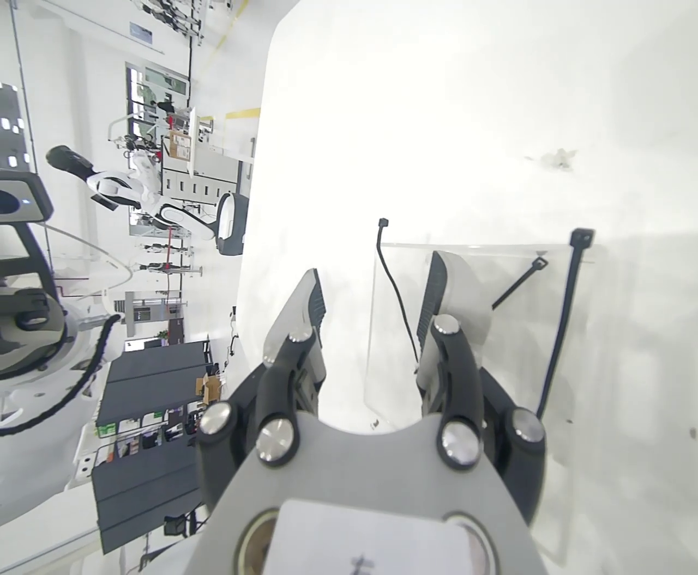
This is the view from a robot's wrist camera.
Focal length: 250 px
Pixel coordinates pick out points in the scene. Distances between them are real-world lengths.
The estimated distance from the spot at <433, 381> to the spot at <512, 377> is six centimetres.
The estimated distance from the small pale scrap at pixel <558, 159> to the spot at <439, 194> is six centimetres.
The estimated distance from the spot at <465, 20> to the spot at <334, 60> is seventeen centimetres.
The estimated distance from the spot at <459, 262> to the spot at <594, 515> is eleven centimetres.
